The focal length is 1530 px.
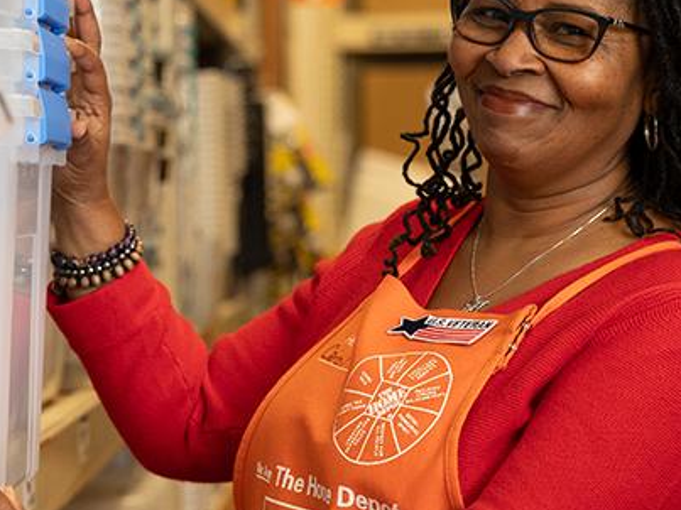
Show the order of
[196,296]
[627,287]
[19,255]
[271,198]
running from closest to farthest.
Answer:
[19,255] → [627,287] → [196,296] → [271,198]

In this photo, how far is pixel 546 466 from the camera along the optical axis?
121 cm

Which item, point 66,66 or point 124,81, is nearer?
point 66,66

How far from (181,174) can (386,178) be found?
2.15m

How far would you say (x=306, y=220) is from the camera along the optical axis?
4381 mm

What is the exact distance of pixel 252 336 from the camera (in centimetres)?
171

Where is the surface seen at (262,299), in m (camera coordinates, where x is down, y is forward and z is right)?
(0.11, 3.87, -0.20)

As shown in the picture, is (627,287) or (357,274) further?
(357,274)

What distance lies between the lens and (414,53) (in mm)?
6677

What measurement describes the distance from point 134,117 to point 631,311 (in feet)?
2.56

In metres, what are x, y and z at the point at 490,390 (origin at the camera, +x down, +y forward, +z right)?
(0.12, 1.32, 0.13)

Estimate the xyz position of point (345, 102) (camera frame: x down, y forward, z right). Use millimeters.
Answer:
(-646, 6528, 20)

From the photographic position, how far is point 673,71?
1479mm

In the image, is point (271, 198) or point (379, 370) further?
point (271, 198)

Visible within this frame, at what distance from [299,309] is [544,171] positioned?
0.36 meters

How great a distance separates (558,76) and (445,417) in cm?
34

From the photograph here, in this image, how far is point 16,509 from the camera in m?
1.01

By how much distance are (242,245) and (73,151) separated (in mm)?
1972

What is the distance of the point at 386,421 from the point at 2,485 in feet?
1.31

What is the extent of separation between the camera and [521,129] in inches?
57.6

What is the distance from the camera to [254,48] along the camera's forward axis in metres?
4.20

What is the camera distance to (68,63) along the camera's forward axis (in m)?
1.20

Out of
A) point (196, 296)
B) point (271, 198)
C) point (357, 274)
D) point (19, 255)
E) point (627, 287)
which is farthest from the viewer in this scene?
point (271, 198)
